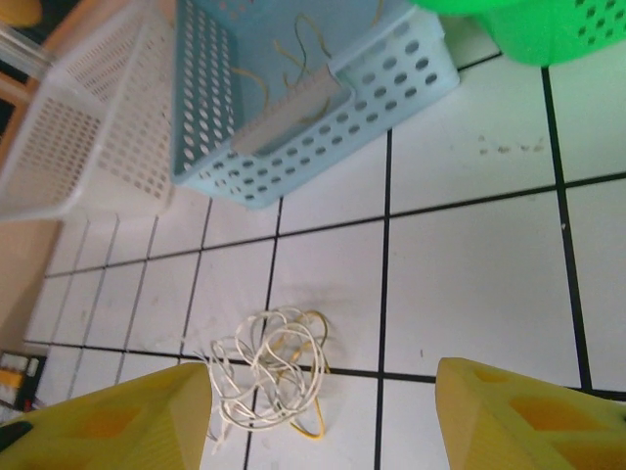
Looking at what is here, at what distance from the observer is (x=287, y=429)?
251mm

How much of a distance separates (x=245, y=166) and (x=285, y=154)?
0.099 ft

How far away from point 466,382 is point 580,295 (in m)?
0.139

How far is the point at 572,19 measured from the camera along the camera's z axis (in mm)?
177

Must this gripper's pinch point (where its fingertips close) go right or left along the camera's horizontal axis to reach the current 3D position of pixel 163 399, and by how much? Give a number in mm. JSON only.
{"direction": "left", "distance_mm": 30}

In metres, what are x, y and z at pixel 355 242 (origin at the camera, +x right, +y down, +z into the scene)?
(0.030, 0.002, 0.267)

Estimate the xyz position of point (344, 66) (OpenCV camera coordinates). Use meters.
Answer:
(0.017, -0.094, 0.210)

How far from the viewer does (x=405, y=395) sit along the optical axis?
213 mm

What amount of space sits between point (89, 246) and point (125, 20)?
0.994ft

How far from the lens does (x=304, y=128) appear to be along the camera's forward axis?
0.257 meters

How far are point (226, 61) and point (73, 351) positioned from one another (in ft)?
1.289

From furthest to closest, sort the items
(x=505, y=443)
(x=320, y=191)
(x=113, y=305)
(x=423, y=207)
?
1. (x=113, y=305)
2. (x=320, y=191)
3. (x=423, y=207)
4. (x=505, y=443)

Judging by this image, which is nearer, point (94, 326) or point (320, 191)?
point (320, 191)

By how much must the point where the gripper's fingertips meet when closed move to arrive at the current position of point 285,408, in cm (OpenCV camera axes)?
(-2.0, 7.7, 15.9)

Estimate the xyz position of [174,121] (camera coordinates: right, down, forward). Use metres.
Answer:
(-0.112, -0.095, 0.311)

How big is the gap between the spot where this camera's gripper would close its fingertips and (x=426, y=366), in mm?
137

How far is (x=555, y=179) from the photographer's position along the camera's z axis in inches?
7.93

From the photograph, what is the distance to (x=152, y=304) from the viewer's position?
1.309ft

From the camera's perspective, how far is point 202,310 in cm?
34.5

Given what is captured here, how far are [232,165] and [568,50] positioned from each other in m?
0.212

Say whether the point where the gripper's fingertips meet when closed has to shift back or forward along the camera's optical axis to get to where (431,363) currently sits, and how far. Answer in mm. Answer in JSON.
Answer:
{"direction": "forward", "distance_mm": 117}

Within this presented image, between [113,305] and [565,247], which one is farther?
[113,305]

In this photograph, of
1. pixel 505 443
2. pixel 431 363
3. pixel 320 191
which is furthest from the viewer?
pixel 320 191

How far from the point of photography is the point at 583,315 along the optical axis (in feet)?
0.575

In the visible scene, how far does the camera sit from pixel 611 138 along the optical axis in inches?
7.53

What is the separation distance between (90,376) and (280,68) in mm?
393

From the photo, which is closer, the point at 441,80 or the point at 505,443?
the point at 505,443
